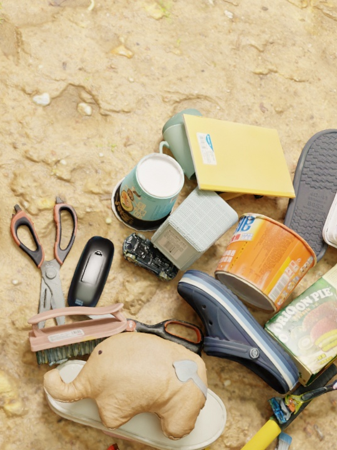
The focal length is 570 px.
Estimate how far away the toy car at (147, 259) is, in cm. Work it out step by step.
Edges: (123, 242), (178, 273)
Real size ≈ 10.4 cm
Apparent size = √((178 - 123)² + (273 - 242)²) = 63 px
Depth = focal length · real size / apparent size = 570 · 10.4 / 63 = 94.1 cm
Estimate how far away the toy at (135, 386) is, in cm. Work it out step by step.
Edges: (45, 373), (207, 399)
Real size ≈ 23.0 cm
Apparent size = √((207 - 45)² + (399 - 373)²) = 164 px
Depth = focal length · real size / apparent size = 570 · 23.0 / 164 = 79.9 cm
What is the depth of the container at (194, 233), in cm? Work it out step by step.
Edges: (164, 255), (222, 198)
Real size ≈ 13.5 cm
Apparent size = √((222 - 164)² + (255 - 198)²) = 81 px
Depth = focal length · real size / apparent size = 570 · 13.5 / 81 = 95.0 cm
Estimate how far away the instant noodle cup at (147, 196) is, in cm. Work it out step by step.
Edges: (175, 159), (124, 223)
Real size ≈ 13.5 cm
Apparent size = √((175 - 124)² + (223 - 159)²) = 82 px
Depth = focal length · real size / apparent size = 570 · 13.5 / 82 = 93.8 cm
